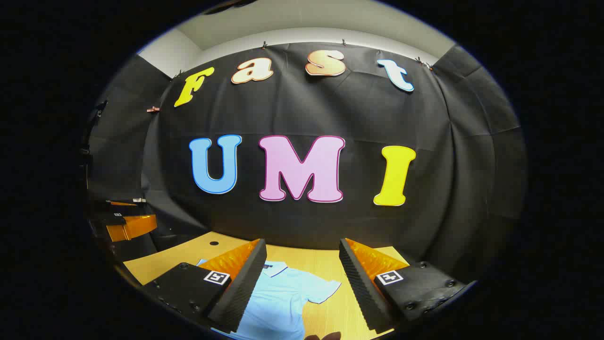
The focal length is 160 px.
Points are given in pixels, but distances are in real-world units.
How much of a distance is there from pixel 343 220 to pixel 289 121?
533 millimetres

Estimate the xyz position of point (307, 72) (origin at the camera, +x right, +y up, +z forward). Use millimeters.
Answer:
(25, 544, 562)

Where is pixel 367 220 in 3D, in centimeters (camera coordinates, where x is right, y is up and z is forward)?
(29.3, -23.3, 60.7)

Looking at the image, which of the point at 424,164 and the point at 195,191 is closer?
the point at 424,164

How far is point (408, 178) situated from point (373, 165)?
7.53 inches

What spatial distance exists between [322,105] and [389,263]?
25.37 inches

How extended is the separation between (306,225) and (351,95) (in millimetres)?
689

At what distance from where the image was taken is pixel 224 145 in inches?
24.07

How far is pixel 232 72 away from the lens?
575mm

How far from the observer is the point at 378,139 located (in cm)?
56.7

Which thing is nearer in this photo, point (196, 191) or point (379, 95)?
point (379, 95)

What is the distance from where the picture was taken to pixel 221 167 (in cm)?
62.6

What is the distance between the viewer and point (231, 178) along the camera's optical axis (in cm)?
63.0

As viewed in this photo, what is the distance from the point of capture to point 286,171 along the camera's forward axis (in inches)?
24.21

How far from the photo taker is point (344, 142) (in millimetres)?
585

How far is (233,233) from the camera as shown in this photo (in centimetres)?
71.6

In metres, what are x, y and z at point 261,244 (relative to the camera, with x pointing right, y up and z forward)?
(-0.039, -0.076, 0.127)

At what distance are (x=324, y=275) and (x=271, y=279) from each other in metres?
0.194

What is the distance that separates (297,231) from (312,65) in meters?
0.905

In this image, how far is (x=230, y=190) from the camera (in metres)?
0.644
